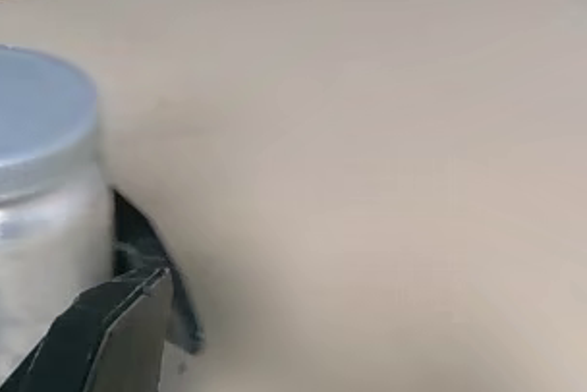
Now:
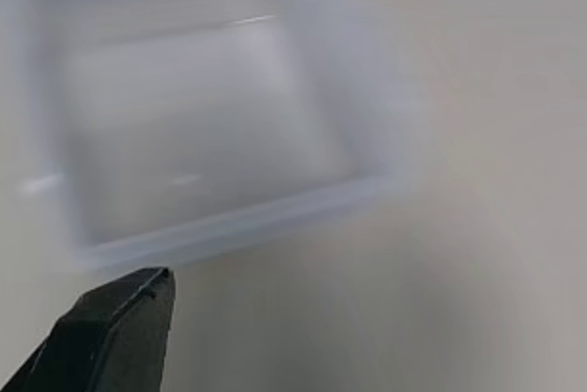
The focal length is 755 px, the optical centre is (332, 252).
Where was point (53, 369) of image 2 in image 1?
on the gripper
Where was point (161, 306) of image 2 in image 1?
on the gripper
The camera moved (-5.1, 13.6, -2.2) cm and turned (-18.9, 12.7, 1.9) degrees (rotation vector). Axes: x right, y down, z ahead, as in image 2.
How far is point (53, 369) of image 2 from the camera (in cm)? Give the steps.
Match in image 1: it moves with the camera, so can't triangulate
Estimated depth ≈ 8.5 cm
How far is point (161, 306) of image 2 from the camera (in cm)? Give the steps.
Match in image 1: it moves with the camera, so can't triangulate
Estimated depth ≈ 11.2 cm
